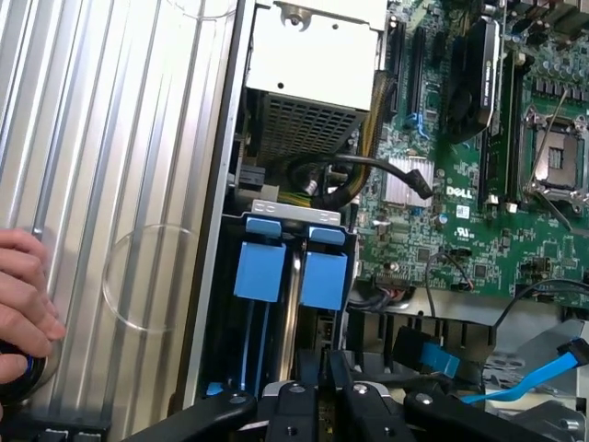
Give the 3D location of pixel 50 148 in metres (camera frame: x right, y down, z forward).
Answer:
(-0.216, -0.068, 0.317)

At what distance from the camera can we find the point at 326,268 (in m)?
0.177

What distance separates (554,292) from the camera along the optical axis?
324 mm

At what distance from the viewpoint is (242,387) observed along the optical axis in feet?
0.615

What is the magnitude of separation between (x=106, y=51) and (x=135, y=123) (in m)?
0.075

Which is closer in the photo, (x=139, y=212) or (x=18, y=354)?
(x=18, y=354)

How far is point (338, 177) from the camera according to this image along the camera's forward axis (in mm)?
317

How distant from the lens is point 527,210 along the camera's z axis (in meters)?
0.351

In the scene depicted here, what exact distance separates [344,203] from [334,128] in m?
0.065

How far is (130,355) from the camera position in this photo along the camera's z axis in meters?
0.310

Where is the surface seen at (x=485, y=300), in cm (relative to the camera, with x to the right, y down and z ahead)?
(18.7, 7.3, 35.0)

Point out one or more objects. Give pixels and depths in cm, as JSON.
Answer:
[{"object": "disk", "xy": [325, 275], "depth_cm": 17.7}]

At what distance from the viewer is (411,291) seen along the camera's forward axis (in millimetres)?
342

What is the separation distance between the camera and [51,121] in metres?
0.320

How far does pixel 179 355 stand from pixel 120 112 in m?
0.225

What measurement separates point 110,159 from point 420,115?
28.2 centimetres

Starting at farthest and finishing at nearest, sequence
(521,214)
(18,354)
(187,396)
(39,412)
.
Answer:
(521,214)
(39,412)
(18,354)
(187,396)

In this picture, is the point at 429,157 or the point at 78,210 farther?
the point at 429,157
